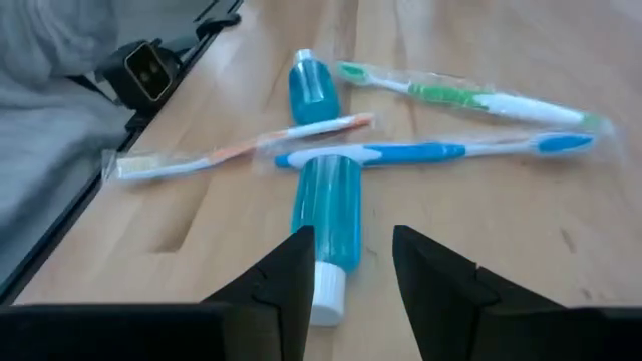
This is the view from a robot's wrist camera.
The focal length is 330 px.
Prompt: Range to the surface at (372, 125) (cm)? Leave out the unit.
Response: 23.5

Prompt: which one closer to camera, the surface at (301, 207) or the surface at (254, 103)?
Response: surface at (301, 207)

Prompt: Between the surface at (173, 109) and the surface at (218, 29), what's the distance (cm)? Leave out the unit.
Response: 19.1

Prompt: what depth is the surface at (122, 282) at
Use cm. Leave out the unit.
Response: 18.0

